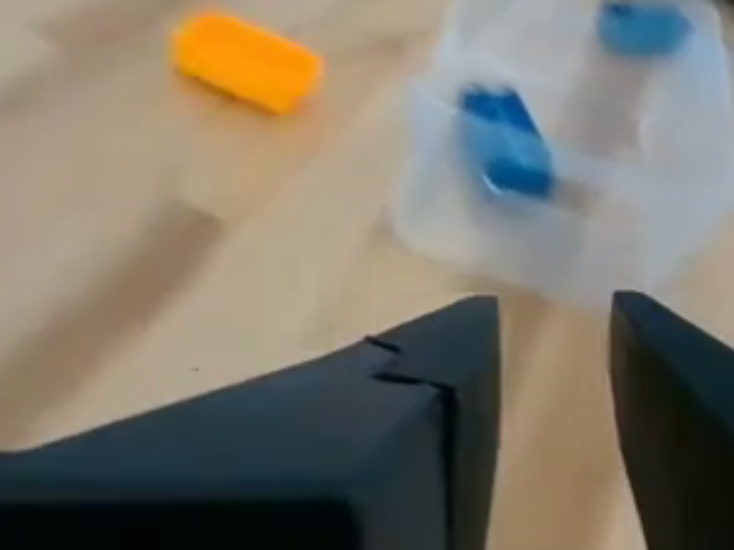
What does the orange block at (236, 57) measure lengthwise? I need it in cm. 7.4 centimeters
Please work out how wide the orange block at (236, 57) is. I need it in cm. 3.7 centimeters
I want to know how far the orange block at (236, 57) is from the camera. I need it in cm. 38.9 centimeters
